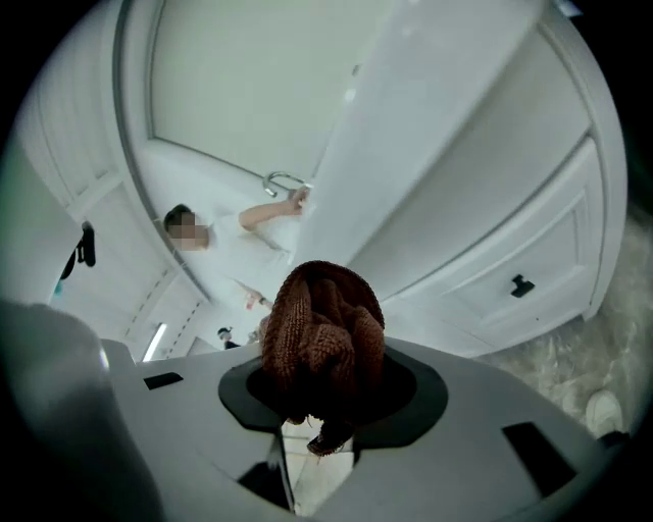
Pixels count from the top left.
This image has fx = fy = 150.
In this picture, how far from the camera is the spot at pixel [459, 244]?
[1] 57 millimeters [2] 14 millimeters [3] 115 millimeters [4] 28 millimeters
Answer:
[3]
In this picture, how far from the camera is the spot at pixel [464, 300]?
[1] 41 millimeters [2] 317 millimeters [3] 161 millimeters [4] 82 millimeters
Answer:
[3]
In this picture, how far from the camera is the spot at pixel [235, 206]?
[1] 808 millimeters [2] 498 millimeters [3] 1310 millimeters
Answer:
[1]
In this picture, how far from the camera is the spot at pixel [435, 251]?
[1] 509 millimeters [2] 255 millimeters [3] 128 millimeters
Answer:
[3]
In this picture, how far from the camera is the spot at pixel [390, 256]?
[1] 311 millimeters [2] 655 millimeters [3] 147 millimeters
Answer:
[3]
